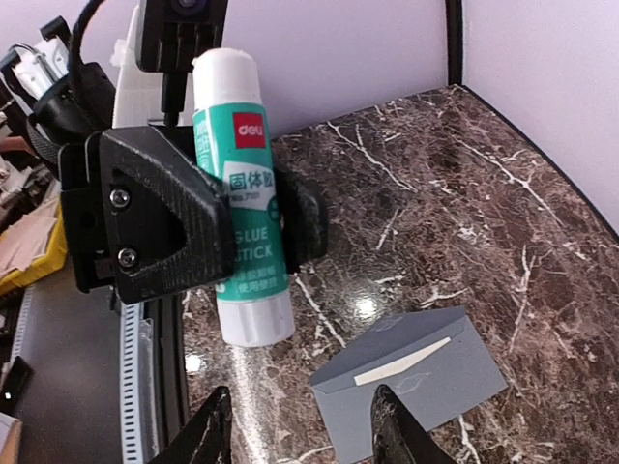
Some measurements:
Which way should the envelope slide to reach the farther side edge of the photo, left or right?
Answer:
left
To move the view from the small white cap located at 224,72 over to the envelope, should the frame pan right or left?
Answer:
right
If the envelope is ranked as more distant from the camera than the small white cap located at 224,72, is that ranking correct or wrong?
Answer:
correct
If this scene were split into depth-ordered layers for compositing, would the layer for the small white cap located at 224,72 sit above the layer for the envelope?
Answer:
yes
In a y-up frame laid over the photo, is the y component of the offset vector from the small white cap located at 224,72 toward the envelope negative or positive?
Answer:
negative
